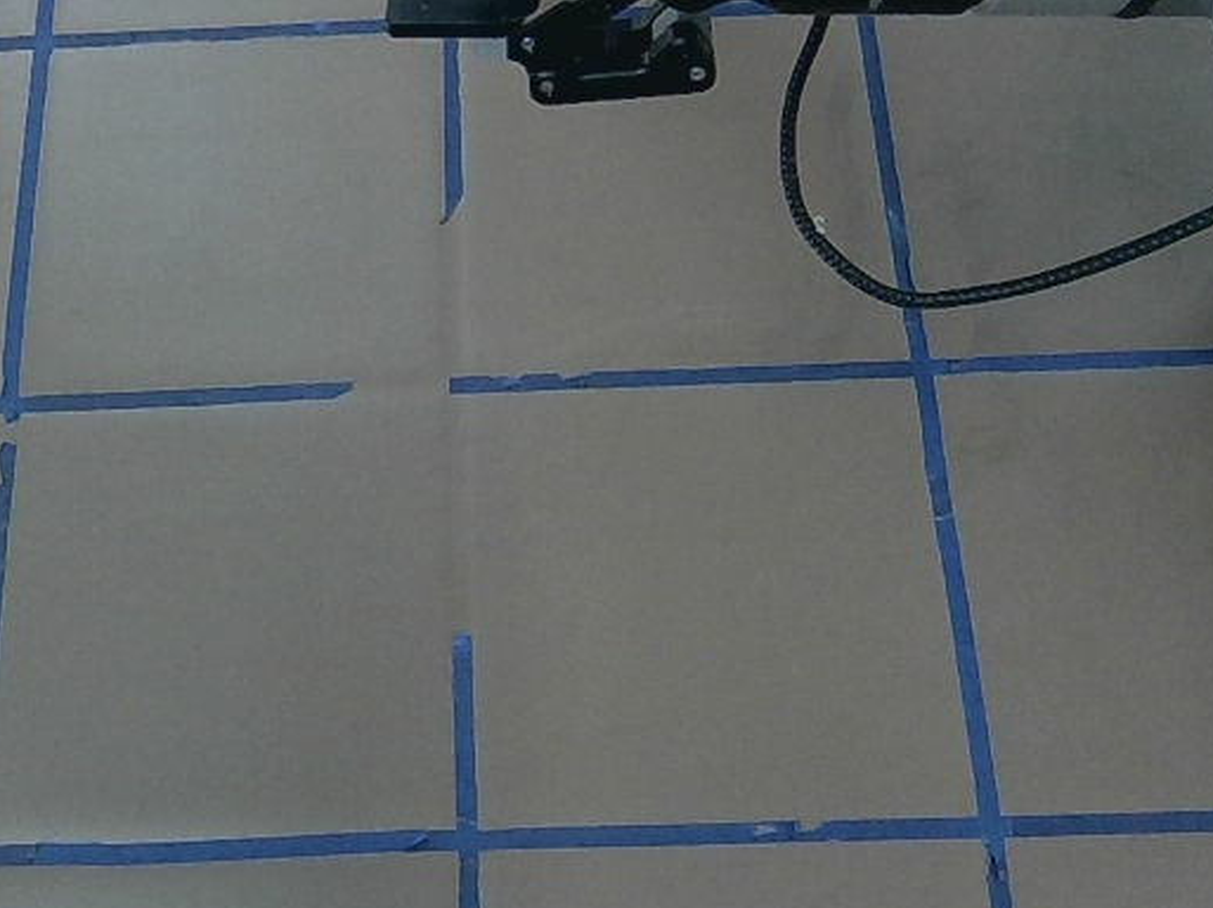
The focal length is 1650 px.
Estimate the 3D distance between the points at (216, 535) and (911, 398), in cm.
37.1
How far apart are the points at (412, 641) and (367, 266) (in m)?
0.216
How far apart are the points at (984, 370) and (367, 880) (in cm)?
41.4
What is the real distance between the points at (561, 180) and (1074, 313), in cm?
28.6
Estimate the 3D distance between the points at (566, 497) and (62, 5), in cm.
43.6
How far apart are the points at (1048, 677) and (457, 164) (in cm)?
41.7
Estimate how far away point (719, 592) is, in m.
0.829
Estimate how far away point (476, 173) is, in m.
0.941
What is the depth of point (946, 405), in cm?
86.4
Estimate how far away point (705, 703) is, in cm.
80.3
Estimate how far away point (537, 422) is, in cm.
87.1
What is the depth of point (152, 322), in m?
0.909
